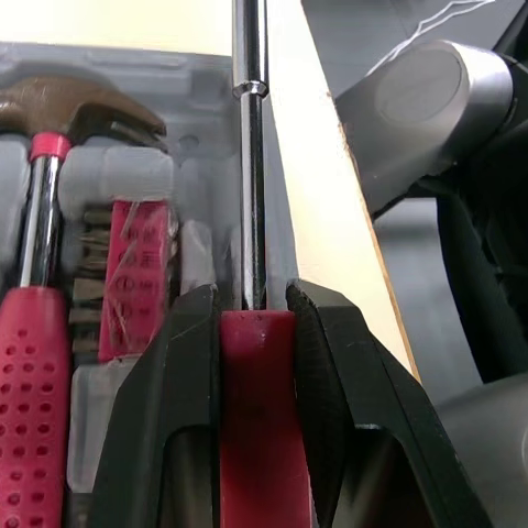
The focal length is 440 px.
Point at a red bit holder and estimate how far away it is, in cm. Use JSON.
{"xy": [131, 274], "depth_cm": 12.1}
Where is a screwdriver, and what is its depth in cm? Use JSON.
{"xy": [251, 164], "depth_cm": 10.5}
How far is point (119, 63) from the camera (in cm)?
15.4
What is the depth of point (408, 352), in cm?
14.2
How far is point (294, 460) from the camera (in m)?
0.079
